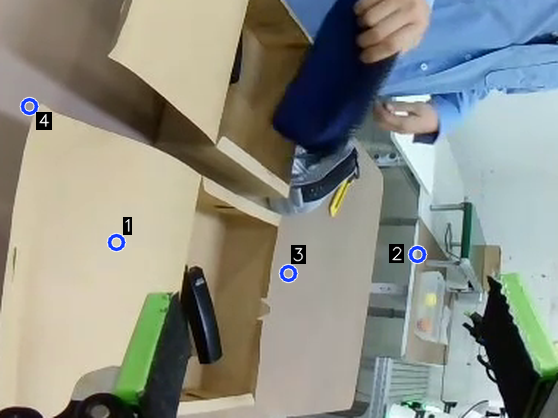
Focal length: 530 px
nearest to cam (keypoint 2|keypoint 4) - keypoint 4
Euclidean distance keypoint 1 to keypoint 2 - 1765 mm
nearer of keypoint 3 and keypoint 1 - keypoint 1
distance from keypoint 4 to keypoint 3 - 560 mm
